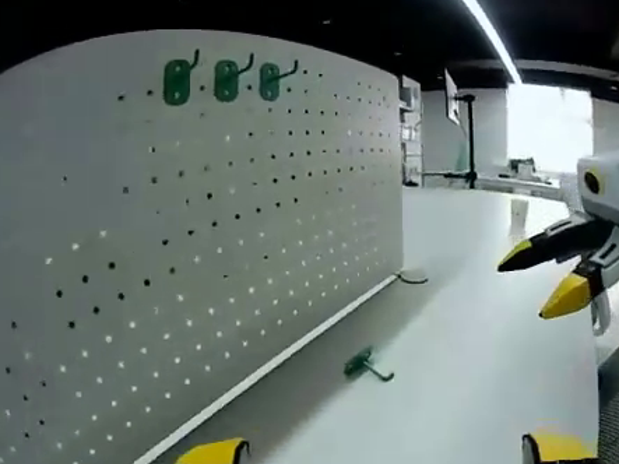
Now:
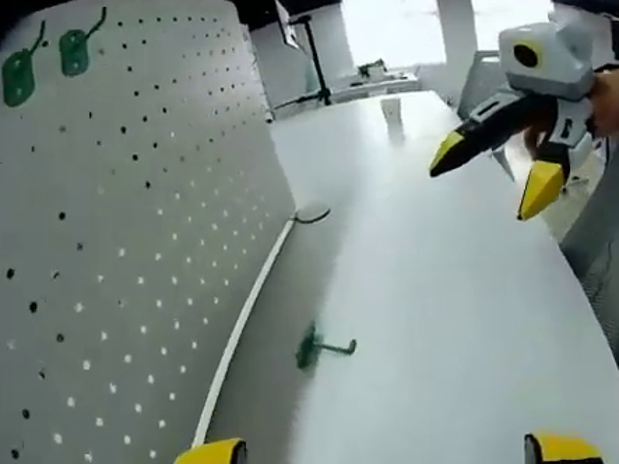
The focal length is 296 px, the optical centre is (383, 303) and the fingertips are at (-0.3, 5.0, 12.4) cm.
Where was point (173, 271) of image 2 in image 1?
[272, 275]
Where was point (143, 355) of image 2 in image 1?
[220, 317]
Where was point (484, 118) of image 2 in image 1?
[554, 233]
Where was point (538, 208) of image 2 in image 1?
[560, 312]
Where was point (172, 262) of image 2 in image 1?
[274, 267]
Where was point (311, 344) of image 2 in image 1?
[362, 363]
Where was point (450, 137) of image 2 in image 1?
[523, 243]
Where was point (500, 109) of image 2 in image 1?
[570, 228]
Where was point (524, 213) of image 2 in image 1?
[544, 312]
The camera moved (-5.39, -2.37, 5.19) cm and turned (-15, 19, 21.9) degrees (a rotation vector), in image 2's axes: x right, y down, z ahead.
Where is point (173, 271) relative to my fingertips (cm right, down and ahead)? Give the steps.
In image 1: (272, 275)
Lens distortion: too large to triangulate
Estimated depth ≈ 19.6 cm
Right of the camera ≈ -17.0 cm
Down from the camera ≈ -2.6 cm
From the fingertips = (right, down, depth) - fingertips = (-17.0, -2.6, 19.6) - (-0.3, 5.0, 12.4) = (-16.7, -7.6, 7.2) cm
Would closing now pinch that exact spot? no
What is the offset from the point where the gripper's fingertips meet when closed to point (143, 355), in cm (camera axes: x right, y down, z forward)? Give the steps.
In image 1: (220, 317)
Lens distortion: too large to triangulate
Estimated depth ≈ 15.7 cm
Right of the camera ≈ -17.1 cm
Down from the camera ≈ 3.7 cm
From the fingertips = (right, down, depth) - fingertips = (-17.1, 3.7, 15.7) - (-0.3, 5.0, 12.4) = (-16.8, -1.3, 3.3) cm
Would closing now pinch that exact spot? no
